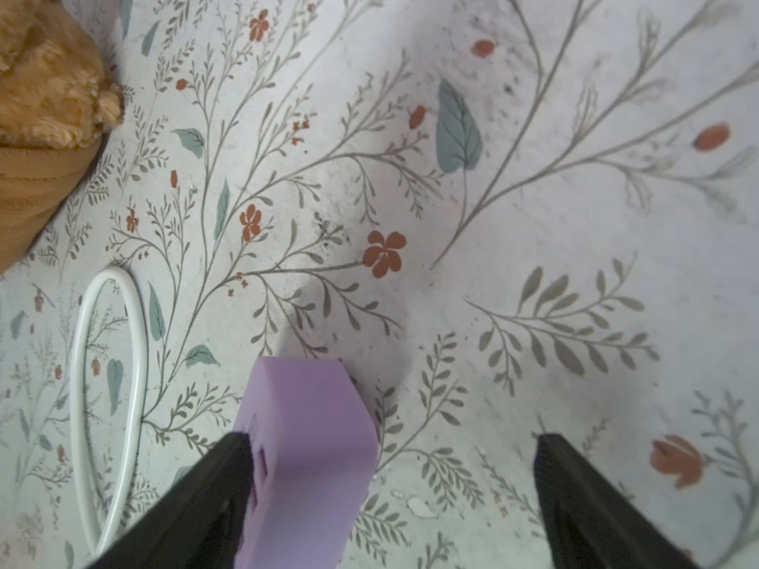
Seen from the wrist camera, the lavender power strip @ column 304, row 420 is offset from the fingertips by 0.027 m to the left.
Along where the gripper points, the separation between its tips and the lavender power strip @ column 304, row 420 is 0.014 m.
